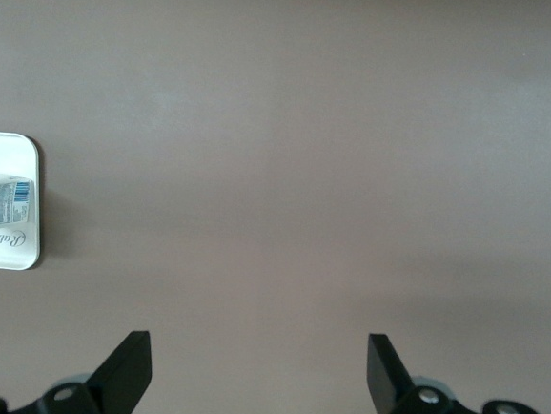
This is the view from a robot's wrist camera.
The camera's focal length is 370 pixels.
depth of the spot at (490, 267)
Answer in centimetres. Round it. Around 55 cm.
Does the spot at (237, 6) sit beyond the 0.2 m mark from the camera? Yes
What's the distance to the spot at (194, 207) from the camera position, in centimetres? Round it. Close to 58 cm.
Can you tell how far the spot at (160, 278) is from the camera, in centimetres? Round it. Roughly 60 cm.
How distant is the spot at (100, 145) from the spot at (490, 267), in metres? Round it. Straight line: 0.63 m.
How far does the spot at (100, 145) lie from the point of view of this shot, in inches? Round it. Maybe 23 in.
